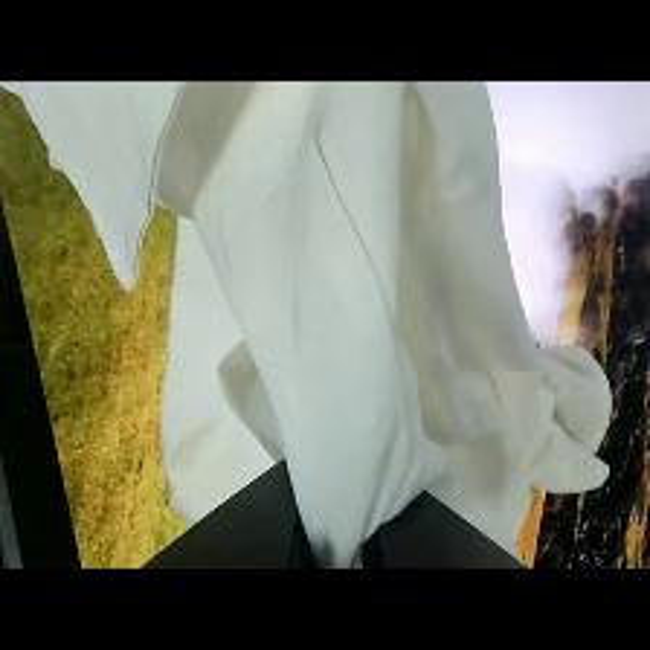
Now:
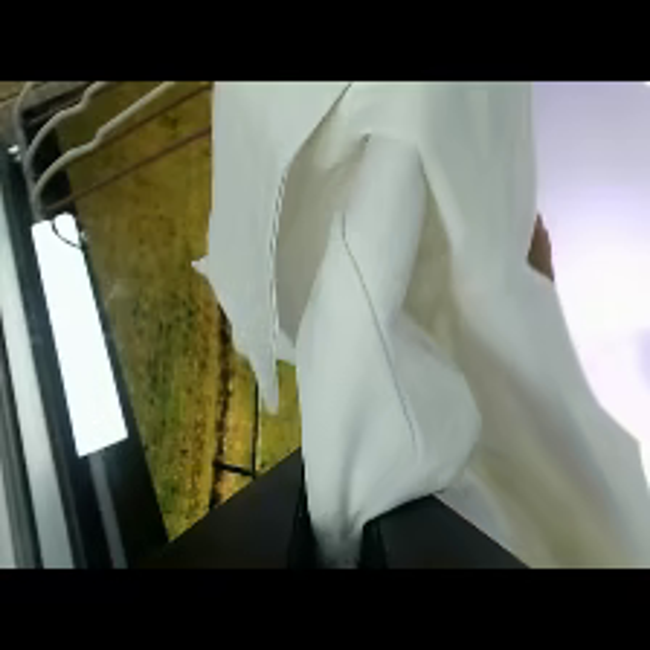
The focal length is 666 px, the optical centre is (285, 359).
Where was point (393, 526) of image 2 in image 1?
on the gripper
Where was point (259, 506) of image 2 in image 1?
on the gripper
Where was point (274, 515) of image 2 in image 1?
on the gripper
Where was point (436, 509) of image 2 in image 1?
on the gripper
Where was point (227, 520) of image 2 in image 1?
on the gripper
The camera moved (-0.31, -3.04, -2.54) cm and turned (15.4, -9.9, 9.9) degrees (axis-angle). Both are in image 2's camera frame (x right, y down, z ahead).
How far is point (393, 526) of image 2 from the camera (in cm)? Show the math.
Same point in image 1: it moves with the camera, so can't triangulate
Depth ≈ 12.1 cm
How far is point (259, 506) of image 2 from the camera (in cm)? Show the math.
Same point in image 1: it moves with the camera, so can't triangulate
Depth ≈ 12.5 cm
